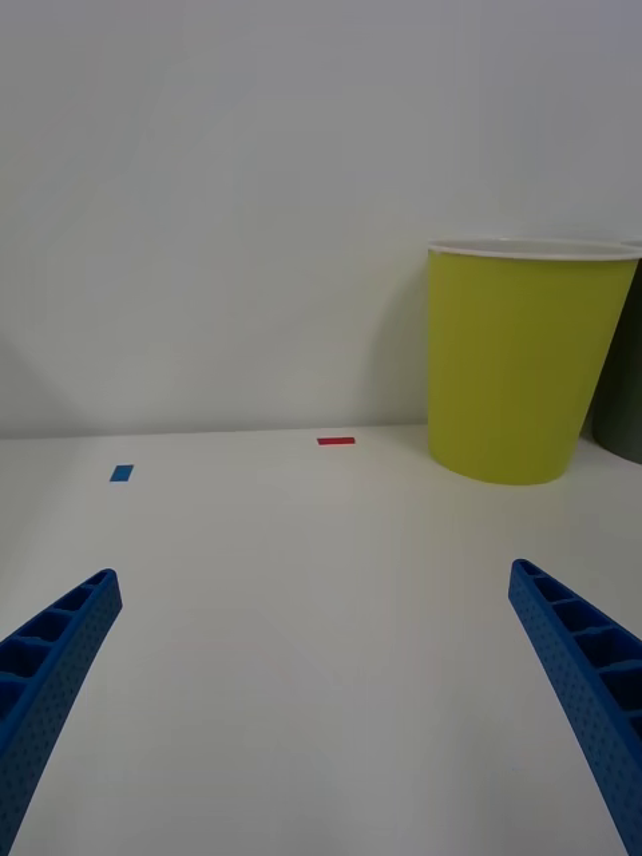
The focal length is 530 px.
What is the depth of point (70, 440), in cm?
62.5
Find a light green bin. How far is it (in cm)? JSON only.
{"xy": [528, 363], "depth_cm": 47.0}
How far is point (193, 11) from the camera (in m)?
0.49
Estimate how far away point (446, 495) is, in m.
0.51
